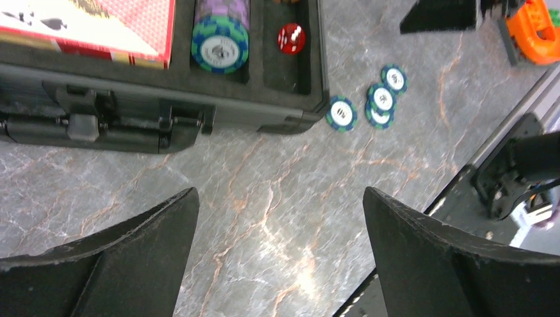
- Need the farther of the red die @ (290, 34) and the black case @ (80, 102) from the camera.
- the red die
- Let me know whether the red die @ (290, 34) exceeds 2 inches in width.
- nope
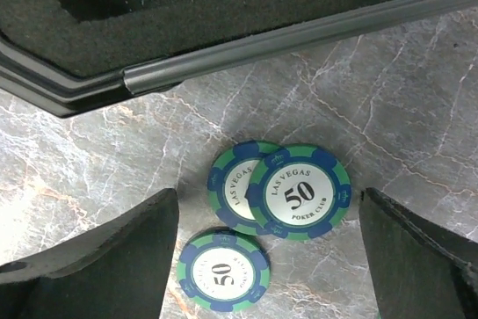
- Let me know whether the chip @ (298, 195) exceeds 0.7 inches in width.
- yep
